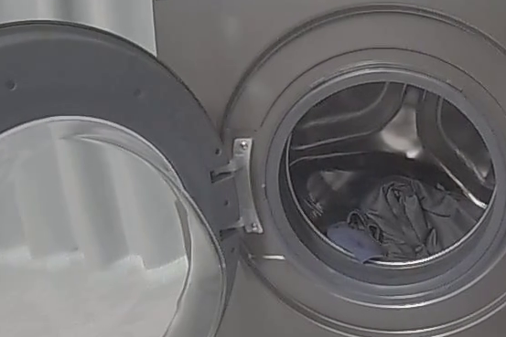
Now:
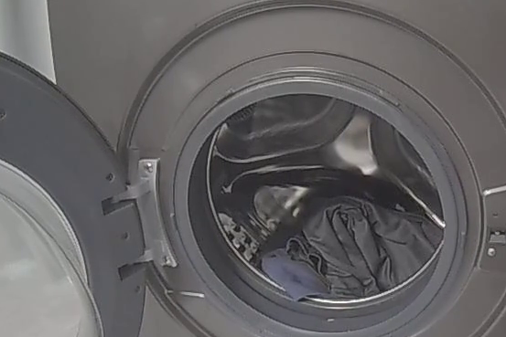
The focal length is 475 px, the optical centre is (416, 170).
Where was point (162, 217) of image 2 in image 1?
[252, 189]
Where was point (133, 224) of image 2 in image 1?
[231, 193]
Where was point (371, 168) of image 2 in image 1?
[415, 152]
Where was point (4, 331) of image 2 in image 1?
[126, 283]
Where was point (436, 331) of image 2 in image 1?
[487, 280]
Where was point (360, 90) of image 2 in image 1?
[429, 78]
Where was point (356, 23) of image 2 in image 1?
[428, 25]
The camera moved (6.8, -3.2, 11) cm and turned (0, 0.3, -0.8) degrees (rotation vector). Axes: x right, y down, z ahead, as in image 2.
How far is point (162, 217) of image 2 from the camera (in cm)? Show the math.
Match in image 1: (252, 189)
Lens distortion: too large to triangulate
Depth ≈ 50.2 cm
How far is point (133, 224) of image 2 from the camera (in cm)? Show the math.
Match in image 1: (231, 193)
Lens distortion: too large to triangulate
Depth ≈ 45.9 cm
